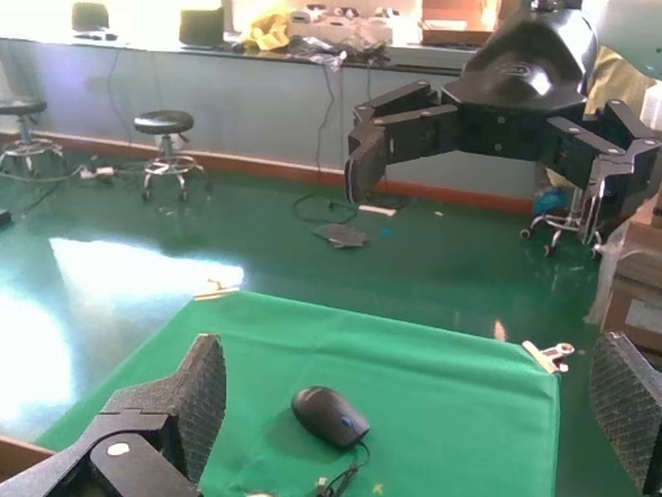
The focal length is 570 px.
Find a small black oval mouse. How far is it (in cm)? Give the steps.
Location: (330, 415)
Endpoints: (302, 390), (355, 443)
Size in pixels = sqrt((355 - 302)^2 + (443 - 390)^2) = 75 px
Physical size ≈ 9.6 cm
Depth = focal length * physical size / size in pixels = 570 * 9.6 / 75 = 73.0 cm
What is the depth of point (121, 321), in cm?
208.4
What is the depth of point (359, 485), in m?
0.642
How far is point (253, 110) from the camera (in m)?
3.228
